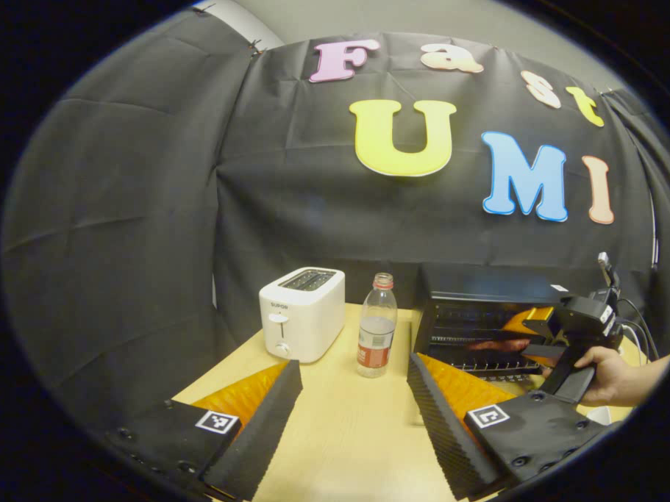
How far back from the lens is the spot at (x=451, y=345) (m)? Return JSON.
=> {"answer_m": 0.372}
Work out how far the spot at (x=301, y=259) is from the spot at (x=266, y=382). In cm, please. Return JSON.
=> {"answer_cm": 70.4}
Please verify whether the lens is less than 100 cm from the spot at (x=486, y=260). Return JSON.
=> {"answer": true}
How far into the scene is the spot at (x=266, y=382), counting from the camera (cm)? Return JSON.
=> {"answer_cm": 10.8}
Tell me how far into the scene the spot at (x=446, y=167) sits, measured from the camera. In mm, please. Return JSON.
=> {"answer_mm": 646}
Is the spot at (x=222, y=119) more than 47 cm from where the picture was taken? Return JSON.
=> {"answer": true}
